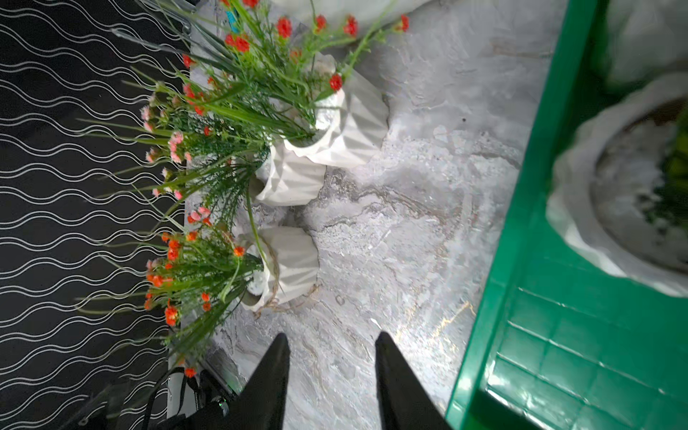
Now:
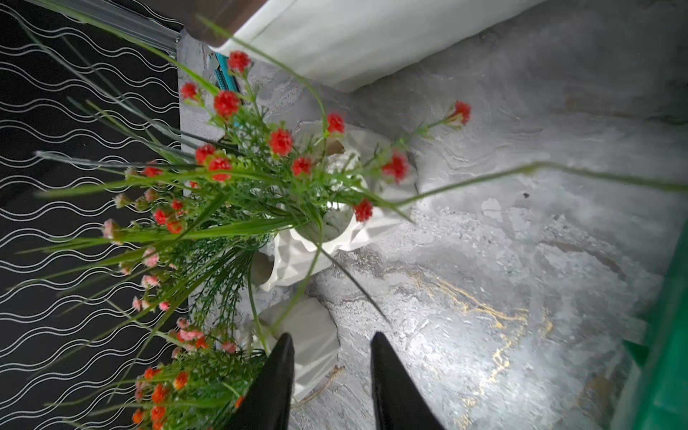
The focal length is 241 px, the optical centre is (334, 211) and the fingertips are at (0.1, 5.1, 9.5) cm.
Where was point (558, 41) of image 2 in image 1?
[489, 4]
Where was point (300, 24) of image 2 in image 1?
out of view
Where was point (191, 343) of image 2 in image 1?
[199, 222]
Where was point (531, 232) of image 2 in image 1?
[466, 147]
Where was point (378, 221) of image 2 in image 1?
[353, 131]
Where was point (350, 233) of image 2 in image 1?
[330, 135]
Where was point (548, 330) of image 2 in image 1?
[473, 221]
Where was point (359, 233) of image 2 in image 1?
[338, 138]
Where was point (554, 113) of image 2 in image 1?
[485, 56]
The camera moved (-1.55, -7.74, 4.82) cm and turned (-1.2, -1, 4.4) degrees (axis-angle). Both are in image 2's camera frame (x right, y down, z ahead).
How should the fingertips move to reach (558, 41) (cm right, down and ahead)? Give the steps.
Match in image 1: (489, 4)
Lens distortion: small
Corrected for the turn = (489, 4) rotated by (1.2, 1, -4.4) degrees = (481, -19)
Shift in x = 481 - 558 = -77 px
Pixels from centre = 481 - 334 = 147 px
Depth = (focal length * move right - pixels from centre * move ahead) / shift = (241 * (-1.55) - 147 * 4.82) / (-77) = (-373.55 - 708.54) / (-77) = -1082.09 / (-77) = 14.1 cm
Right of the camera ≈ 13.2 cm
Down from the camera ≈ -9.3 cm
Offset = (right, down, depth) - fingertips = (13.2, -9.3, 14.1) - (0.1, 5.1, 9.5) = (13.1, -14.4, 4.6) cm
Between the fingers? no
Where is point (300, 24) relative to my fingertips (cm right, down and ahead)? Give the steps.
Match in image 1: out of view, so can't triangulate
Depth ≈ 12.8 cm
Right of the camera ≈ -1.8 cm
Down from the camera ≈ -9.2 cm
Offset = (right, down, depth) - fingertips = (-1.8, -9.2, 12.8) - (0.1, 5.1, 9.5) = (-1.9, -14.3, 3.3) cm
Between the fingers? no
